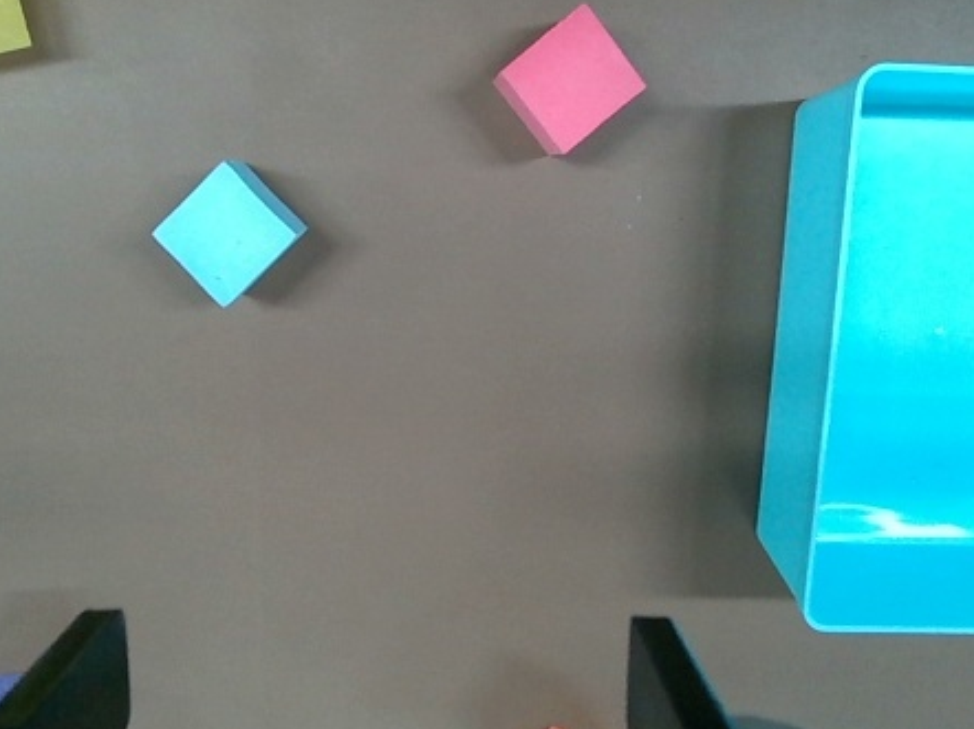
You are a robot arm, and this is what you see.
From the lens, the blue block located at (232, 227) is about 49.3 centimeters away.
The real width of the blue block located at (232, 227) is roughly 6.9 centimeters.
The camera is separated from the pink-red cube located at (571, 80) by 47.7 centimeters.
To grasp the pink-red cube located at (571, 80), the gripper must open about 6.5 centimeters.
